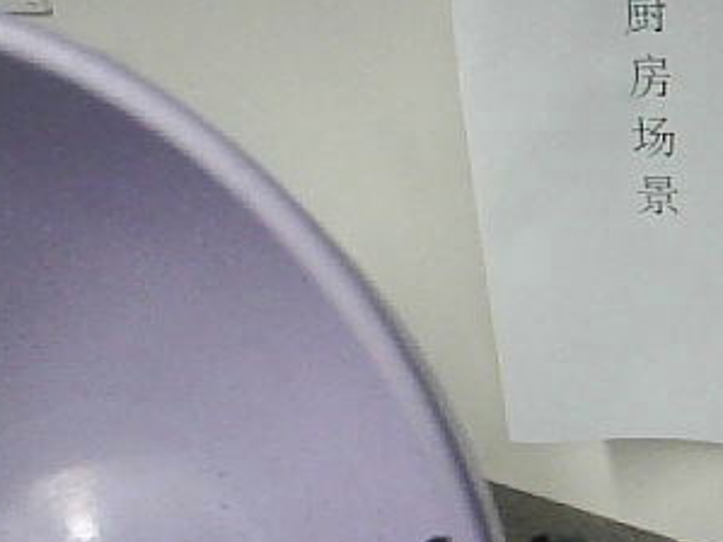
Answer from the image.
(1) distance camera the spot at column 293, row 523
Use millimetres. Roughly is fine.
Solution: 168 mm
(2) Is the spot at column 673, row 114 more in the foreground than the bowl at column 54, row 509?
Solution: No
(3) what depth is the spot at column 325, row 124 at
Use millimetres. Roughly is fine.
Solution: 837 mm
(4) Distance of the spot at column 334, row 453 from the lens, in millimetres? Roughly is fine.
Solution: 159 mm
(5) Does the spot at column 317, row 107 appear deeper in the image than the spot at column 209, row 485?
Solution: Yes
